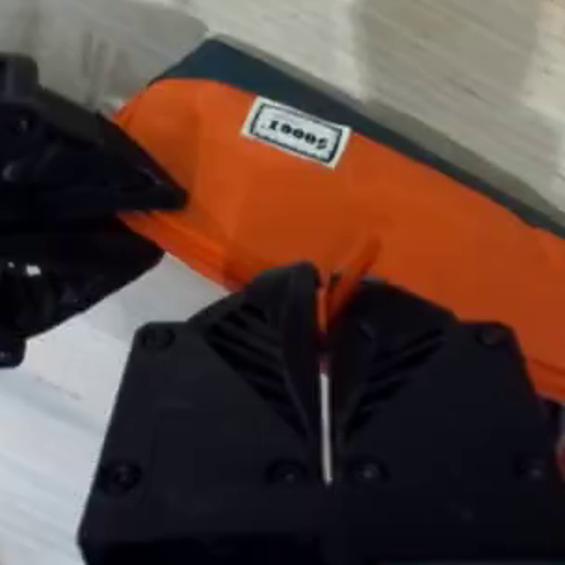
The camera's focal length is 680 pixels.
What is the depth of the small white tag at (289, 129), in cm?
24.7
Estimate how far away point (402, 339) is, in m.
0.173
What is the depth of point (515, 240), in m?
0.235
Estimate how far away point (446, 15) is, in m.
0.272
